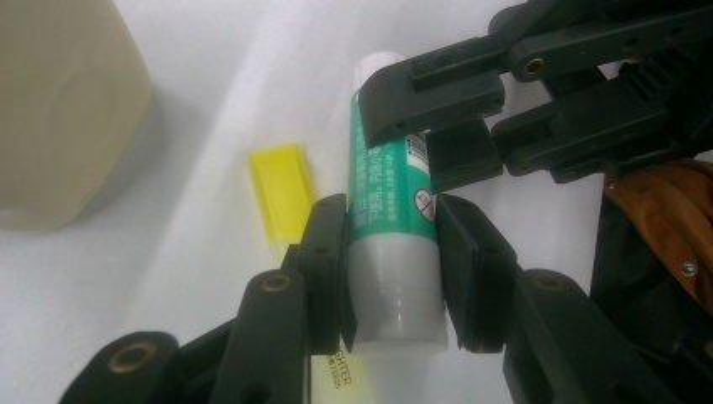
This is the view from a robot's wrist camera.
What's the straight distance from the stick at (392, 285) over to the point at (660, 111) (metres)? roughly 0.106 m
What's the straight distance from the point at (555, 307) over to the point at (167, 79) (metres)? roughly 0.174 m
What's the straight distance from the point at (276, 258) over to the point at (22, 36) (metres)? roughly 0.097 m
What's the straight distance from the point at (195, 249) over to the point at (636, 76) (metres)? roughly 0.174 m
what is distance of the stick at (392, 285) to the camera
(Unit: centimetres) roughly 8.2 cm
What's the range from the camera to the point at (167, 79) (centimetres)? roughly 16.5 cm
